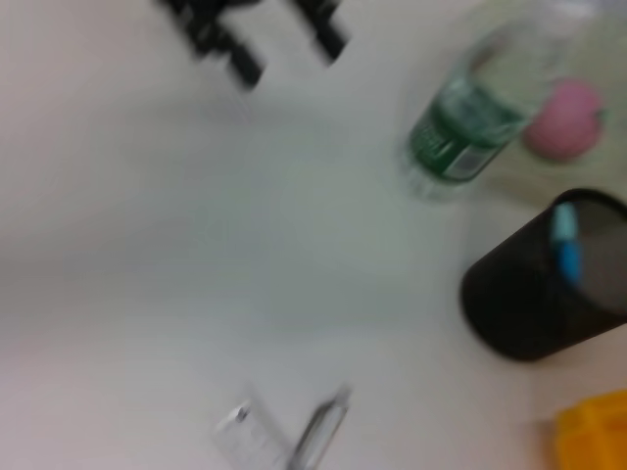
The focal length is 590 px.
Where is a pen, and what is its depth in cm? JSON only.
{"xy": [319, 436], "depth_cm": 33.7}
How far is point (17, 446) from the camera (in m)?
0.29
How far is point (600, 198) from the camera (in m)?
0.35
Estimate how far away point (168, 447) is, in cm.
31.5
